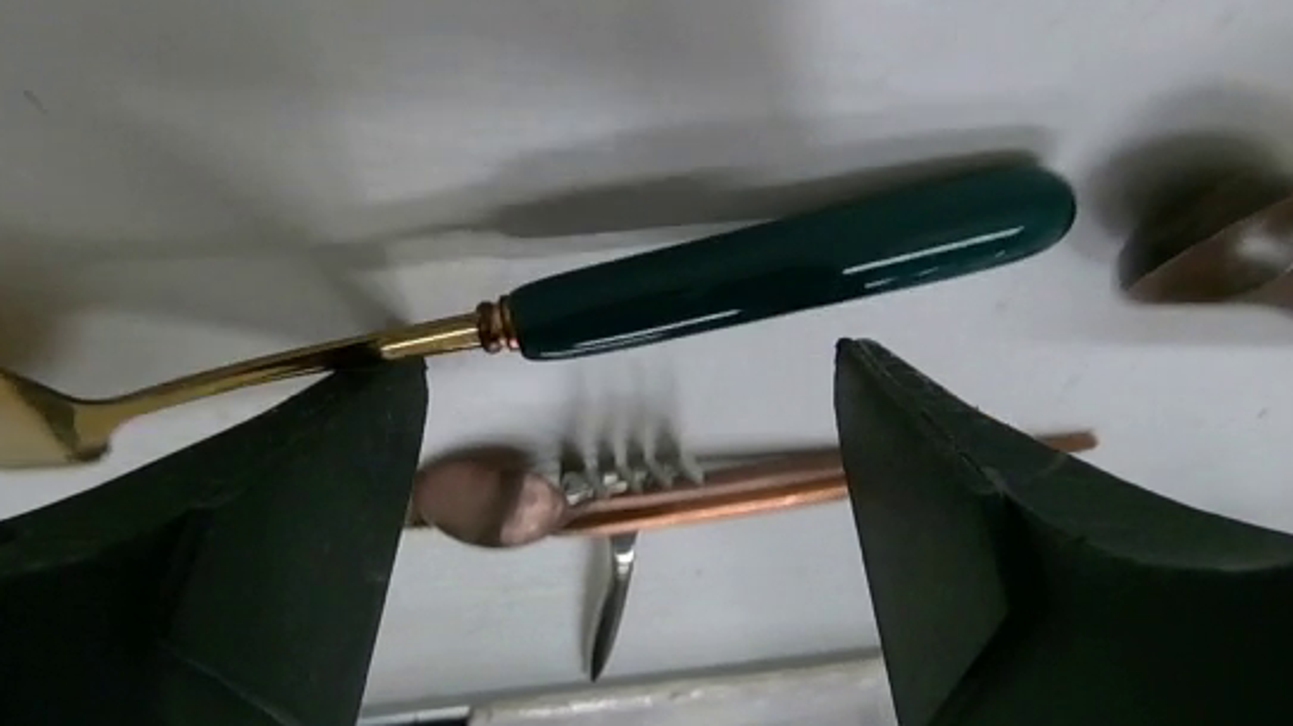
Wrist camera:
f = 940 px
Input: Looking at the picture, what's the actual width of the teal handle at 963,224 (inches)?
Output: 0.5 in
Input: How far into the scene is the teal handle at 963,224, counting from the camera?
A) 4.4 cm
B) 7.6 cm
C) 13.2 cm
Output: C)
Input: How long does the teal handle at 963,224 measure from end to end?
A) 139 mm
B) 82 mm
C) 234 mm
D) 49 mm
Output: B)
